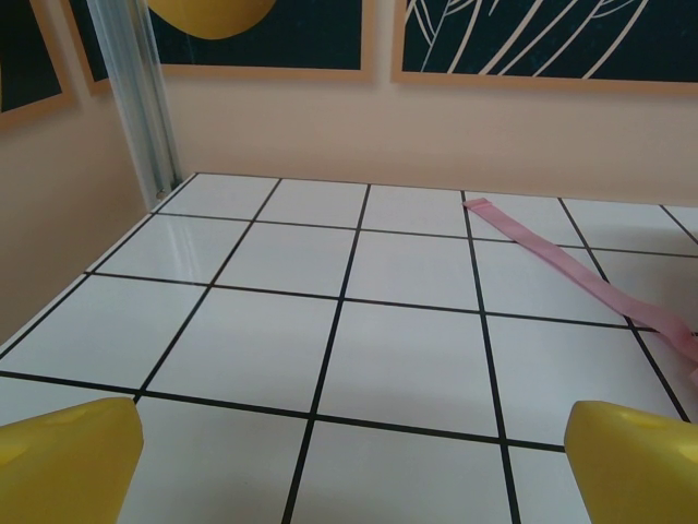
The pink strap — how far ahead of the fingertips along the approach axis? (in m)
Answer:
0.183 meters
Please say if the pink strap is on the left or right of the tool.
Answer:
right
